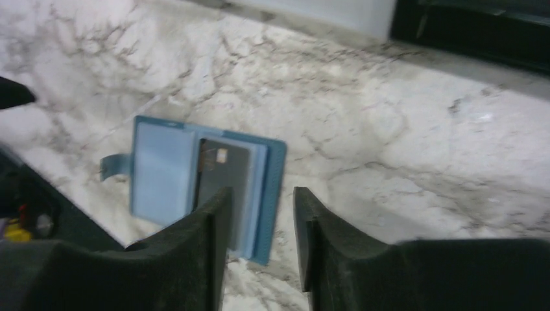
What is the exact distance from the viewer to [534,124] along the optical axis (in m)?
0.151

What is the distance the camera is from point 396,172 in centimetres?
18.4

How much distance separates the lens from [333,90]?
19.9cm

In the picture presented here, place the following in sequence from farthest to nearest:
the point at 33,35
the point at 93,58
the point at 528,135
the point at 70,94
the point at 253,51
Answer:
the point at 33,35 > the point at 70,94 > the point at 93,58 > the point at 253,51 > the point at 528,135

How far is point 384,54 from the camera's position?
0.599 ft

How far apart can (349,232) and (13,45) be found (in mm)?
535

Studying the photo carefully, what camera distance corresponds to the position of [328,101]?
201 millimetres

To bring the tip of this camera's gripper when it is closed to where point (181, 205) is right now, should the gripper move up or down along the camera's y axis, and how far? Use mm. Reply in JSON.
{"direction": "down", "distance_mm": 26}

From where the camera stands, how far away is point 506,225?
0.523 feet

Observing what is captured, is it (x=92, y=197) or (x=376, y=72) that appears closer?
(x=376, y=72)

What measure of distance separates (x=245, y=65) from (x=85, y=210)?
27.7cm

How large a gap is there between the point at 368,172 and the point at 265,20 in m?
0.140

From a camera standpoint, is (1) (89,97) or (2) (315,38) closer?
(2) (315,38)

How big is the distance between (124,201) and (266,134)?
193mm

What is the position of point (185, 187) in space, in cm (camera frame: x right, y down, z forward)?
(-8.2, 2.7, 25.3)

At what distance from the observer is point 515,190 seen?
156 millimetres

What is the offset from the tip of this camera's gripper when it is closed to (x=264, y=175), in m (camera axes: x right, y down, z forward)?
(-0.003, -0.004, 0.068)

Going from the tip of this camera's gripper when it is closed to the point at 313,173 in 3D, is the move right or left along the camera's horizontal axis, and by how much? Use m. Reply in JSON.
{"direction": "right", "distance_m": 0.034}

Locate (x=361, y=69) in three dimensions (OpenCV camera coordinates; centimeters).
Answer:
(5.7, -6.0, 19.0)

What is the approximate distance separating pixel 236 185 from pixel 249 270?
2.99 inches

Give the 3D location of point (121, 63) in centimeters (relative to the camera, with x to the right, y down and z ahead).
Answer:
(-16.6, -10.0, 29.7)

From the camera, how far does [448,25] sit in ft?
0.430

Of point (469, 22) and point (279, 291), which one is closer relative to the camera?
point (469, 22)

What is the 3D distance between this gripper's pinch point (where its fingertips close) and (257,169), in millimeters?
69

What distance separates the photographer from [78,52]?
0.330 m

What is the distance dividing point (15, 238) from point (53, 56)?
27.7 centimetres

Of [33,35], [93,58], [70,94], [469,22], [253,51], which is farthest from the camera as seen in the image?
[33,35]
